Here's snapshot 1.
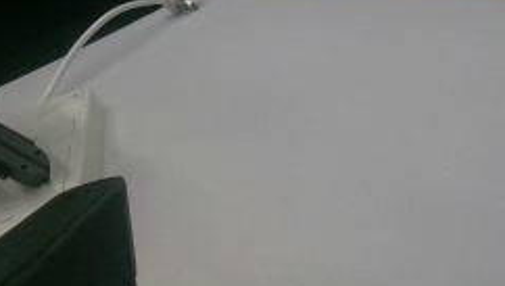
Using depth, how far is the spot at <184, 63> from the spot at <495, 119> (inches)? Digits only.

12

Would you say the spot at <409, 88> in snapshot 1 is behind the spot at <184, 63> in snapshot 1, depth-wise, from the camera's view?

Nope.

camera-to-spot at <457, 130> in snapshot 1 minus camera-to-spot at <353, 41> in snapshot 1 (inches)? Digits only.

-6

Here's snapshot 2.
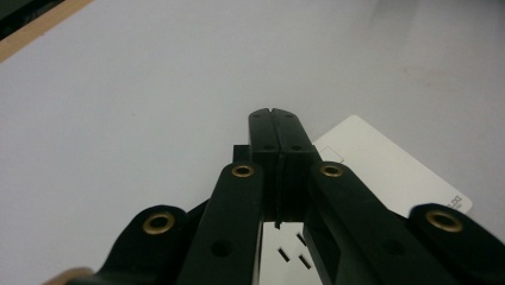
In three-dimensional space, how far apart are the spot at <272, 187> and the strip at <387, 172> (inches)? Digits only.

4

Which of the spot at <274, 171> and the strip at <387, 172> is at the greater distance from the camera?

strip at <387, 172>

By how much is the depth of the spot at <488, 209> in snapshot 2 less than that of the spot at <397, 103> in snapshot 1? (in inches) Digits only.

6

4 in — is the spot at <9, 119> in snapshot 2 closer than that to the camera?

Nope.

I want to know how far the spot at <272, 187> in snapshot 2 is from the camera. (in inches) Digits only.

3

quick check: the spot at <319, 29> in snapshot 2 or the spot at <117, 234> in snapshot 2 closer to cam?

spot at <117, 234> in snapshot 2

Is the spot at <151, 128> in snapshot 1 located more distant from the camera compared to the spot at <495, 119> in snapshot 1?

Yep.

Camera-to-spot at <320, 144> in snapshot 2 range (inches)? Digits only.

7

